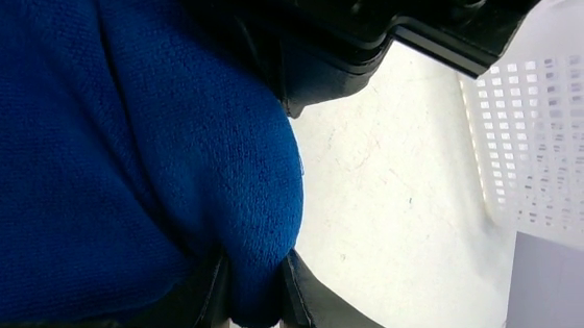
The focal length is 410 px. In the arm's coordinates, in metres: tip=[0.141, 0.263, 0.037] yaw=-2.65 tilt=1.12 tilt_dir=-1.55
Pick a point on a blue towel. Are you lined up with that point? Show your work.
Blue towel: pixel (96, 147)
Spot straight below the gripper: (254, 255)
Offset right in the image ~ -0.050 m
Offset up in the image ~ 0.037 m
Image right, in the arm's axes = (cos(yaw), sin(yaw)) = (cos(-2.65), sin(-2.65)) = (-0.882, -0.472)
Image up, in the arm's axes = (-sin(yaw), cos(yaw)) = (0.472, -0.882)
Move = offset right * image right + offset up * image up = -0.050 * (-0.882, -0.472) + 0.037 * (0.472, -0.882) = (0.062, -0.009) m
New position = tip + move = (0.141, 0.263) + (0.062, -0.009) = (0.203, 0.254) m
Distance to move = sqrt(0.062**2 + (-0.009)**2) = 0.063 m
Lined up (within 0.02 m)? 0.063 >= 0.02, so no
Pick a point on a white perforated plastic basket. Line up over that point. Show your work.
White perforated plastic basket: pixel (525, 106)
Spot straight below the gripper: (254, 255)
Offset right in the image ~ 0.289 m
Offset up in the image ~ 0.111 m
Image right, in the arm's axes = (cos(yaw), sin(yaw)) = (cos(-2.65), sin(-2.65)) = (-0.882, -0.472)
Image up, in the arm's axes = (-sin(yaw), cos(yaw)) = (0.472, -0.882)
Move = offset right * image right + offset up * image up = 0.289 * (-0.882, -0.472) + 0.111 * (0.472, -0.882) = (-0.203, -0.234) m
New position = tip + move = (0.141, 0.263) + (-0.203, -0.234) = (-0.062, 0.029) m
Distance to move = sqrt((-0.203)**2 + (-0.234)**2) = 0.310 m
Lined up already (within 0.02 m)? 0.310 >= 0.02, so no
